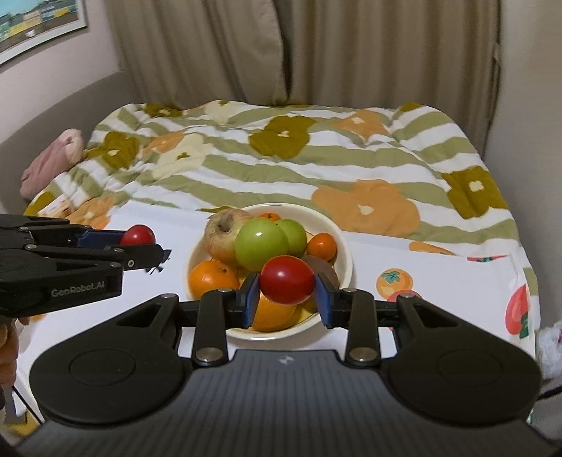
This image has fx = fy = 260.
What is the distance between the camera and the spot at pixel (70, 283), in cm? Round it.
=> It's about 9 centimetres away.
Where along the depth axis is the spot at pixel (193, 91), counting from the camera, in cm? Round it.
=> Roughly 141 centimetres.
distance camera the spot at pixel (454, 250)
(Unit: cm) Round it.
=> The depth is 50 centimetres.
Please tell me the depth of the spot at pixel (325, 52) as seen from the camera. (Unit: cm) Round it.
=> It's 106 centimetres away.
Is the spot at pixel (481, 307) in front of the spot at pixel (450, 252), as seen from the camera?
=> Yes.
